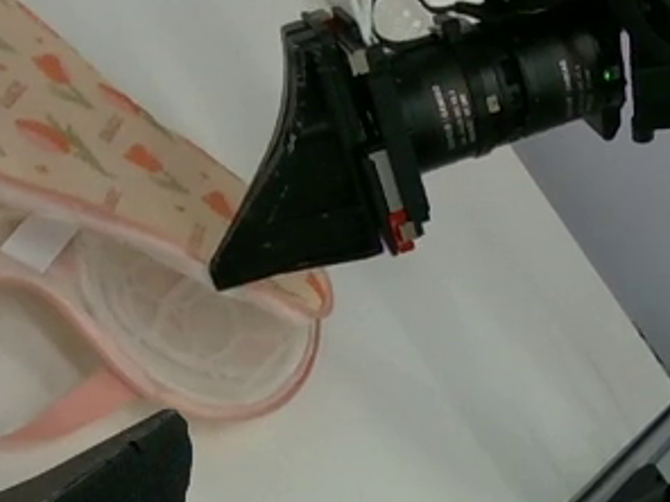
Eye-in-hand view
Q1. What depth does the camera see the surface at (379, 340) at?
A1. 0.613 m

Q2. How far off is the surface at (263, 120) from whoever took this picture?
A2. 0.670 m

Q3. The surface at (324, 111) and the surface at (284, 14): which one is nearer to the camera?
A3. the surface at (324, 111)

